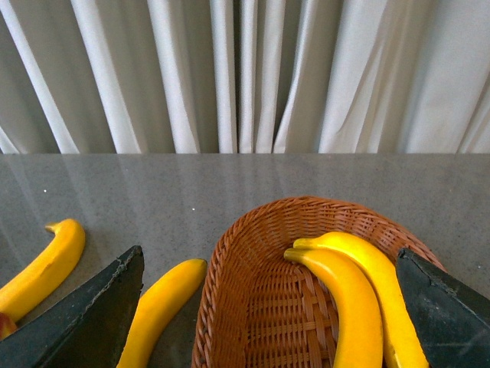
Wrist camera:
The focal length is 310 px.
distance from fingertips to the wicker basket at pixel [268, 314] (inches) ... 10
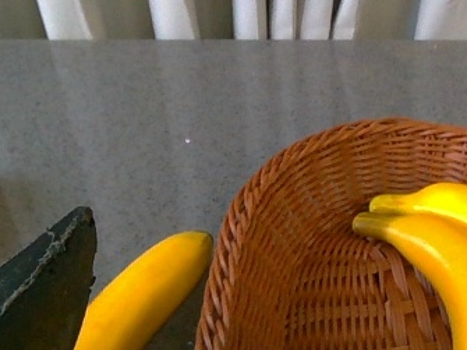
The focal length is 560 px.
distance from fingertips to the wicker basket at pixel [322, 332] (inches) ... 10
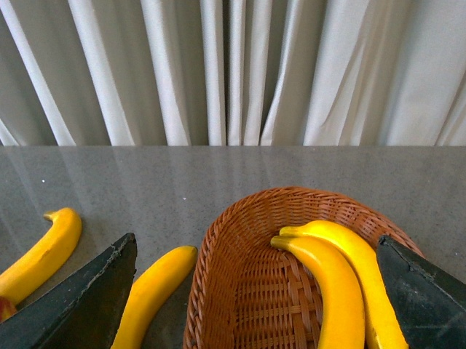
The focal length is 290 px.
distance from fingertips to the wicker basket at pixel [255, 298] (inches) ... 10
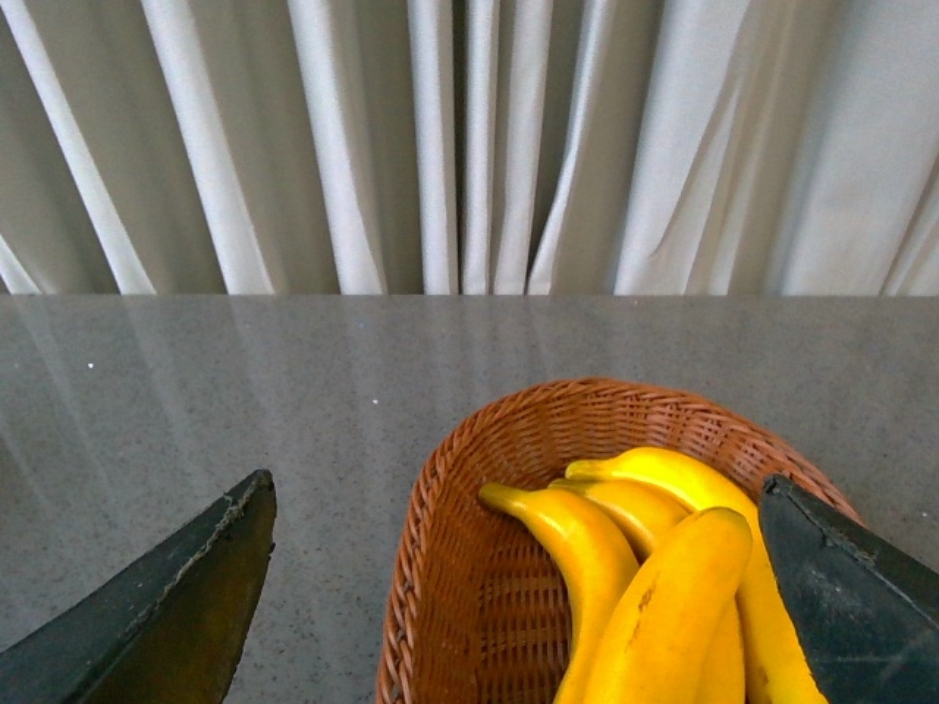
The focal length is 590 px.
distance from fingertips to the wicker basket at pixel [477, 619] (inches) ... 10
